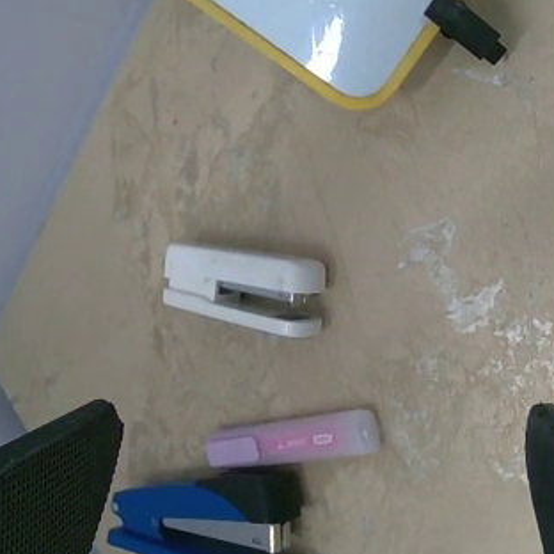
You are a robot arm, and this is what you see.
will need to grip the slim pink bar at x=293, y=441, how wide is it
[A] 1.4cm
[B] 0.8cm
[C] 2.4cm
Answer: C
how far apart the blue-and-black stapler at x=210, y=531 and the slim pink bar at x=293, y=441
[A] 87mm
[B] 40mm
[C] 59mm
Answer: A
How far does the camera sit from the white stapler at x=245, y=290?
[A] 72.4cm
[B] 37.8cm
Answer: B
